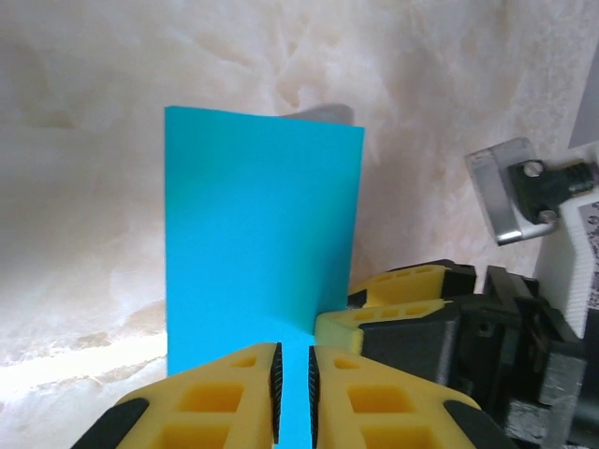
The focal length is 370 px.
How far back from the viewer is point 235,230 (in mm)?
147

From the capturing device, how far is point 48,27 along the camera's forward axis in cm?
9.2

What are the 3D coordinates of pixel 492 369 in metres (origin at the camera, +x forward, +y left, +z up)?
(0.137, -0.075, -0.053)

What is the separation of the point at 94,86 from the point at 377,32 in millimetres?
137

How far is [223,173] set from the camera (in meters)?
0.137

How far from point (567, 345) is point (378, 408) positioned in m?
0.087

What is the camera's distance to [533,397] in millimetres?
126

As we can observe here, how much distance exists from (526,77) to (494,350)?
12.04 inches

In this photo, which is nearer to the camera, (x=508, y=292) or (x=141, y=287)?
(x=141, y=287)

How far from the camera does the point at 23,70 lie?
0.299ft

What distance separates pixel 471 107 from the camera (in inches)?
10.64

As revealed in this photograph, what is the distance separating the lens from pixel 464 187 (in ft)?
0.972

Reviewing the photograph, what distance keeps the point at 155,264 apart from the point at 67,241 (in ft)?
0.095

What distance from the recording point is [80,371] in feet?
0.388

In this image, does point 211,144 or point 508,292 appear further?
point 508,292

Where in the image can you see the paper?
[262, 224]

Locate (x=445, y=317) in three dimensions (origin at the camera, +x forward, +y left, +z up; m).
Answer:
(0.139, -0.058, -0.034)

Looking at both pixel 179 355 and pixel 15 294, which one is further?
pixel 179 355
